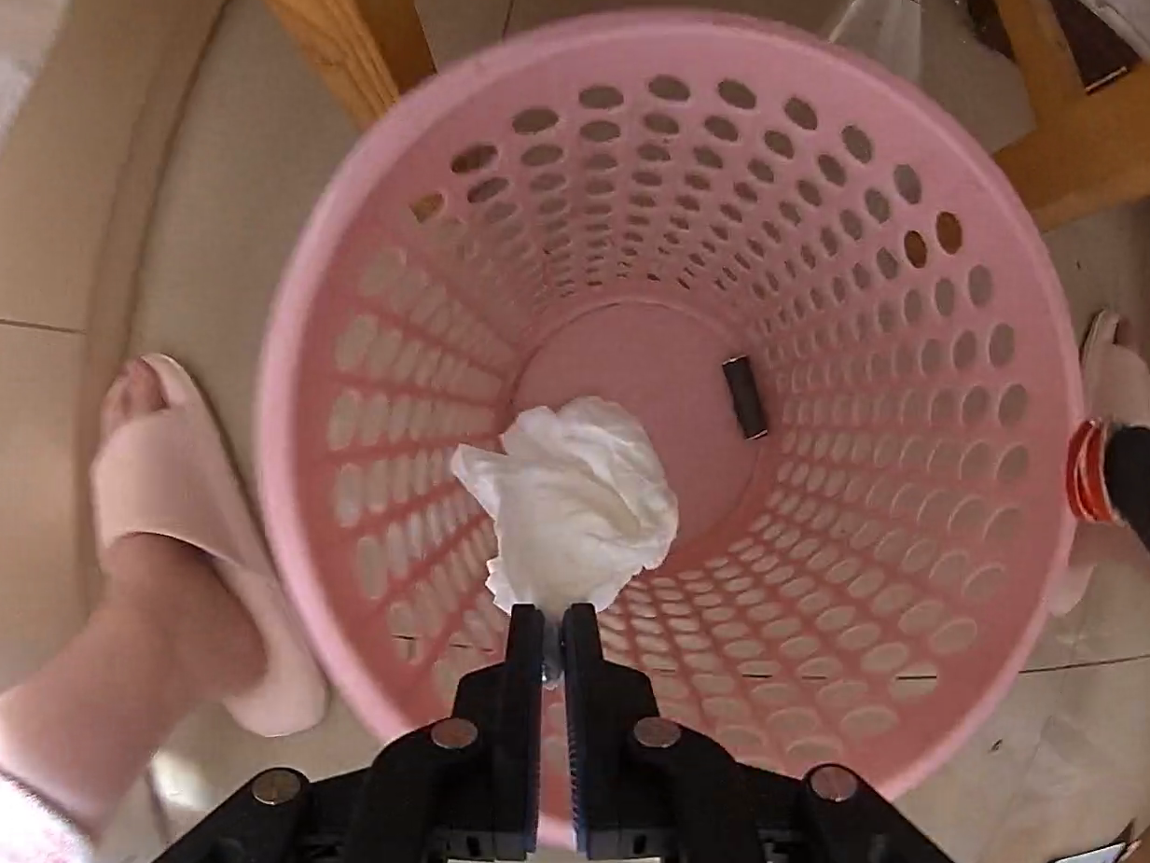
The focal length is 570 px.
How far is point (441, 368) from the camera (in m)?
0.222
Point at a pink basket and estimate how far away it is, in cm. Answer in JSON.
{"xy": [613, 205], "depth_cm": 21.8}
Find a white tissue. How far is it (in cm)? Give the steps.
Location: (582, 504)
Endpoints: (496, 531), (665, 479)
Span in pixels = √((665 − 496)² + (531 − 479)²) = 177 px
Physical span ≈ 4.4 cm
Depth = focal length × physical span ÷ span in pixels = 570 × 4.4 ÷ 177 = 14.2 cm
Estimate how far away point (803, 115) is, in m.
0.144
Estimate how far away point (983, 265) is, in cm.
13.9
